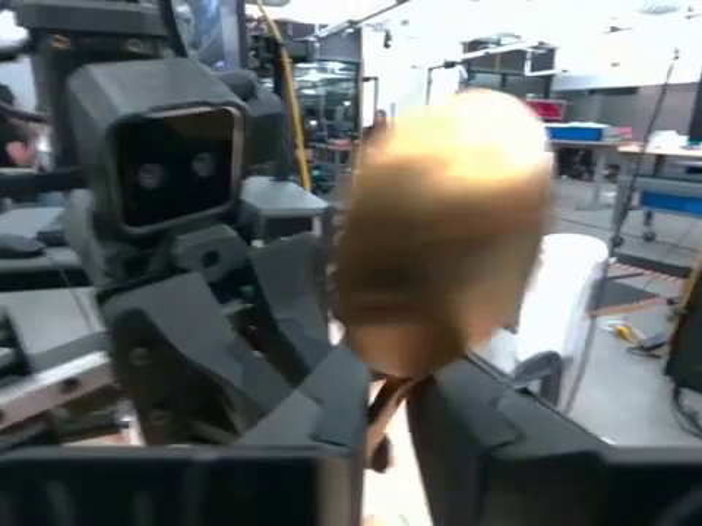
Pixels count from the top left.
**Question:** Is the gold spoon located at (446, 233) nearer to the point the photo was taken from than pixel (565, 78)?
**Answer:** Yes.

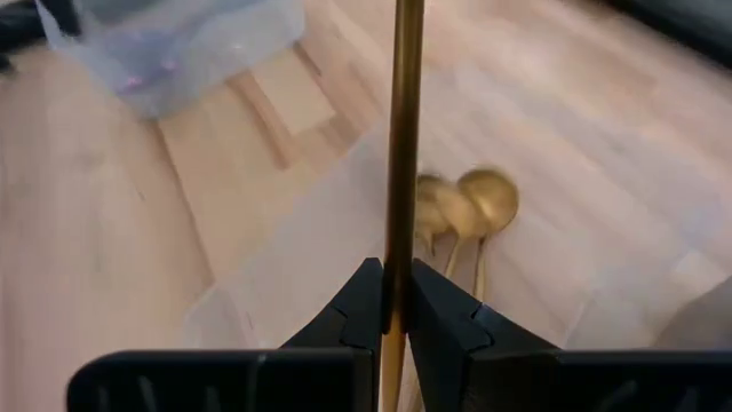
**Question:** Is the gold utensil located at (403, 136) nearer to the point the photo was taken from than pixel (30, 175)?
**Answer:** Yes.

